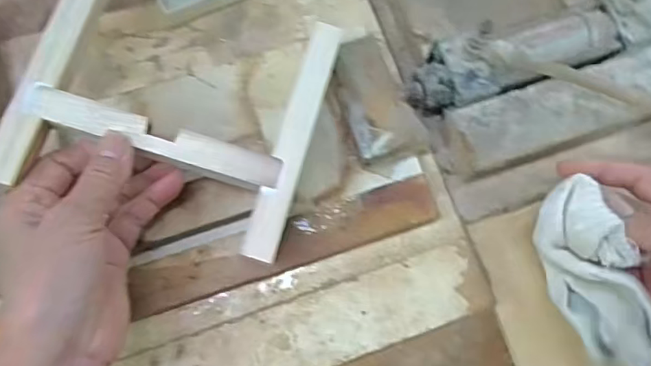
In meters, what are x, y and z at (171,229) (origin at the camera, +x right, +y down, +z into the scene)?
(-0.094, 0.028, 0.331)

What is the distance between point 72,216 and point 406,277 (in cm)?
19.7

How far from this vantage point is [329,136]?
35.6 centimetres

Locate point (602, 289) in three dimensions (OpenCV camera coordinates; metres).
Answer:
(0.159, 0.061, 0.314)

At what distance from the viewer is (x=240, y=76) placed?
367 mm

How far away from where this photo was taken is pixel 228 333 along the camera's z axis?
33.2cm

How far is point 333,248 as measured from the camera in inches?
13.06

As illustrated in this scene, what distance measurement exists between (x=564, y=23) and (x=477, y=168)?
0.375 feet

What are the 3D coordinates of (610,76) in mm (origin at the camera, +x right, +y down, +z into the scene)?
(187, -70, 356)

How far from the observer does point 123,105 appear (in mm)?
352

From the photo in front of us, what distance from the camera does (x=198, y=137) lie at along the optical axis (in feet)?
1.007

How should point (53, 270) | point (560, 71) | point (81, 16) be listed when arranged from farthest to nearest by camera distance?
point (560, 71)
point (81, 16)
point (53, 270)

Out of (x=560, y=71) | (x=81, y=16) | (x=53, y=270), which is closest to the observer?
(x=53, y=270)

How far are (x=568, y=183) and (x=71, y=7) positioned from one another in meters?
0.306

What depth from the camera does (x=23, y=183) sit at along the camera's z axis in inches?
11.10

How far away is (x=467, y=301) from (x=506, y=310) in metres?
0.033

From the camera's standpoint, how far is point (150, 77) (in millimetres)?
365

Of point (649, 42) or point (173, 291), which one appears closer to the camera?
point (173, 291)

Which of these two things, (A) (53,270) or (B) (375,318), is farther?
(B) (375,318)

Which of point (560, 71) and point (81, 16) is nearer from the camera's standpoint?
point (81, 16)

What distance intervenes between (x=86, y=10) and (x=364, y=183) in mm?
195

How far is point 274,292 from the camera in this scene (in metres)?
0.339

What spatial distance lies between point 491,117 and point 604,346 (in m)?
0.148
